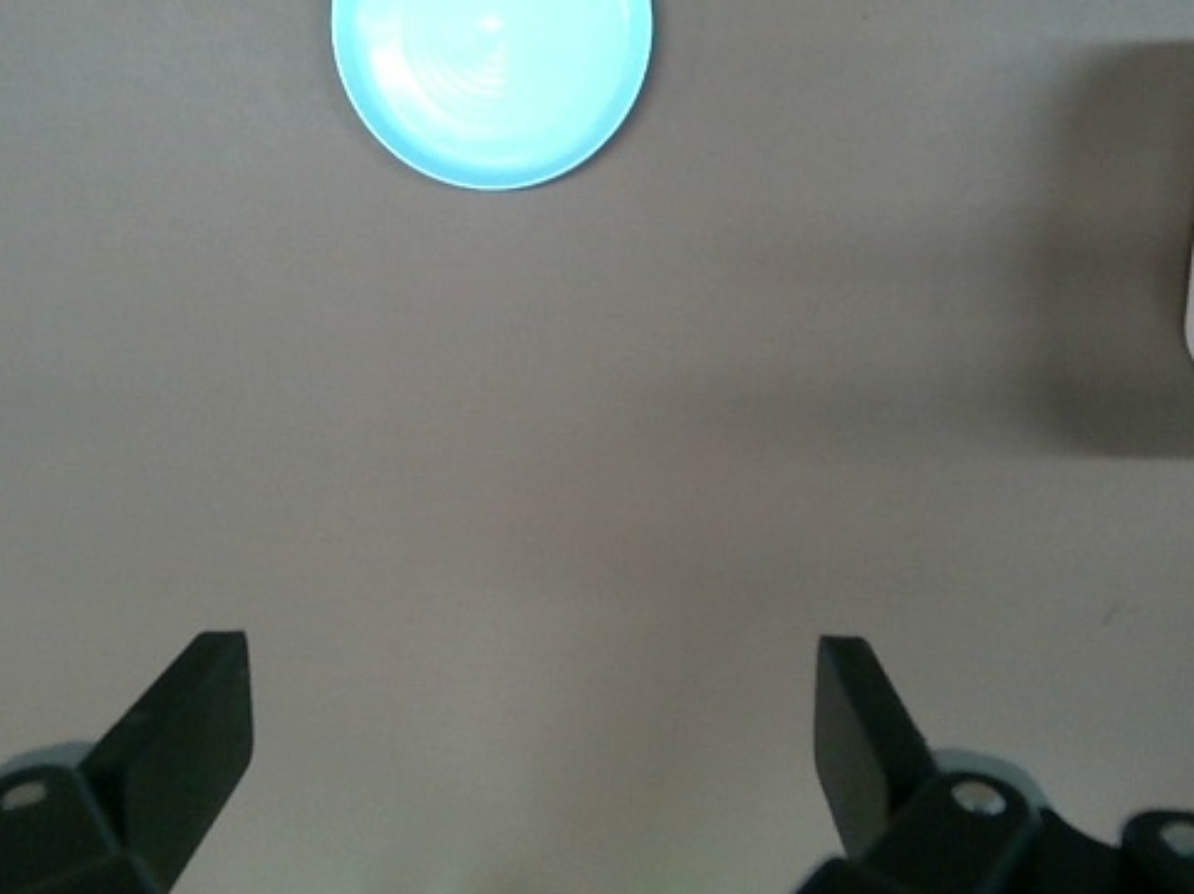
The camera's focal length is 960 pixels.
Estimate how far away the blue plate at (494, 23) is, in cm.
56.0
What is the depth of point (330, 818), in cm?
67.0
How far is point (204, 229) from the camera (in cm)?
59.5
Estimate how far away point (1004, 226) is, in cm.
58.8
